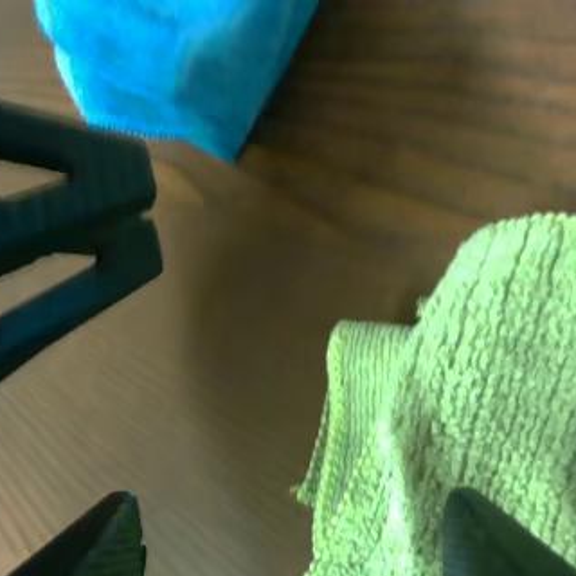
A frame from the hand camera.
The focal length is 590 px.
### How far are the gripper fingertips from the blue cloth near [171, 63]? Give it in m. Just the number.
0.209

